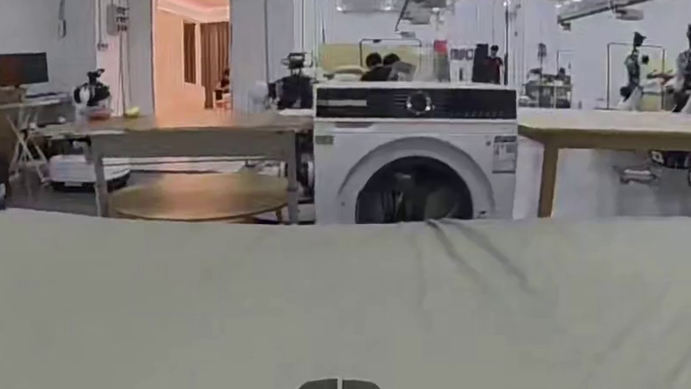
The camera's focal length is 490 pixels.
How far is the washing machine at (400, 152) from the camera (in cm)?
139.8
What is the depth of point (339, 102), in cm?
136.1
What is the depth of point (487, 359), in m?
0.487
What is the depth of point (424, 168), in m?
1.407
